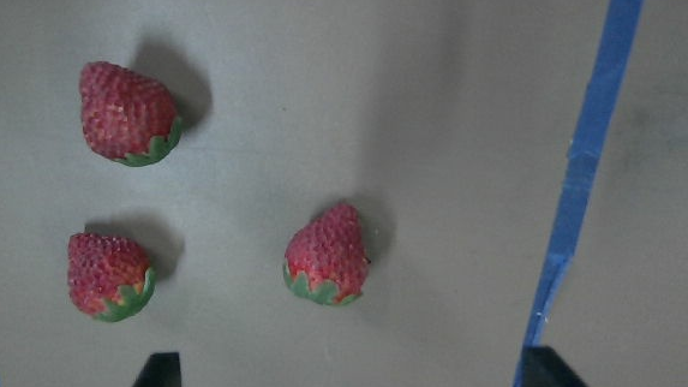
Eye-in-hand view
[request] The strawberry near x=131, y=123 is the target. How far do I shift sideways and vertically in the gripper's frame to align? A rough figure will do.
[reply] Left 0.07 m / up 0.07 m
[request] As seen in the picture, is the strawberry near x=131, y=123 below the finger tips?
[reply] No
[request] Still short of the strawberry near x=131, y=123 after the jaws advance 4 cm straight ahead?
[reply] No
